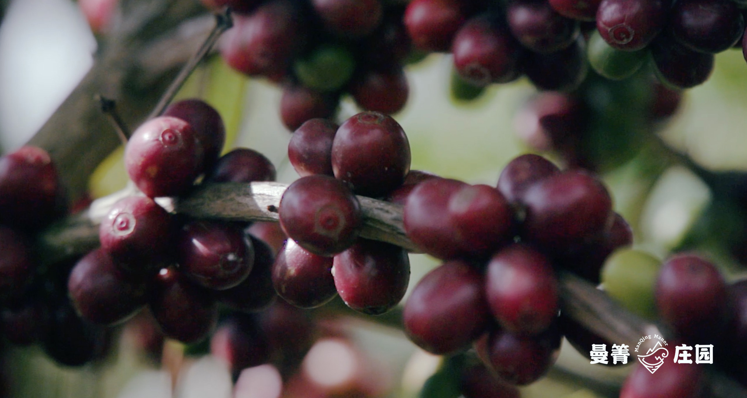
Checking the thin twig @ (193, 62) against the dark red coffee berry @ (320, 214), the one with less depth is the dark red coffee berry.
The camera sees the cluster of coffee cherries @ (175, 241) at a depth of 8.3 inches.
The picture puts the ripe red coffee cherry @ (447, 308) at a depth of 7.0 inches.
